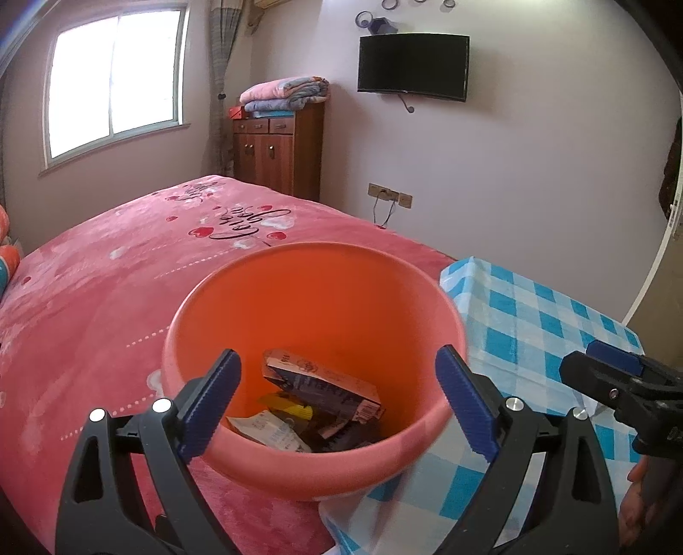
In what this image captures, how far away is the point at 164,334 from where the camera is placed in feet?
1.40

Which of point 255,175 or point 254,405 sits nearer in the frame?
point 254,405

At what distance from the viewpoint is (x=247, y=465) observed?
0.09 metres

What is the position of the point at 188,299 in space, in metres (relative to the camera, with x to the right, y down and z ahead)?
(-0.112, 0.016, 0.174)

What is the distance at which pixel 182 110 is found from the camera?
1741 millimetres

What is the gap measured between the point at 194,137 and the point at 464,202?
7.846 feet

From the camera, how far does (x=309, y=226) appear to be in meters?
0.81

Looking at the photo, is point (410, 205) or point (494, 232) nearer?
point (494, 232)

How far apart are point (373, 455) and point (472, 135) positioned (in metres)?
1.58

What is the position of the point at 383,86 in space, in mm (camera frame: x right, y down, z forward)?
(283, -1185, 1276)

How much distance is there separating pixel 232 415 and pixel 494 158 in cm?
157.1

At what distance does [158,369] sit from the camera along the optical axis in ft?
1.19

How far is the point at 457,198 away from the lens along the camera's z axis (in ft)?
4.64

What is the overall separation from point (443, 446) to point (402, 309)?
0.474 ft

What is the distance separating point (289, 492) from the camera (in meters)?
0.09

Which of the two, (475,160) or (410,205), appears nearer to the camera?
(475,160)

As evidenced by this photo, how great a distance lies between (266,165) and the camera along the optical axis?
6.378 ft
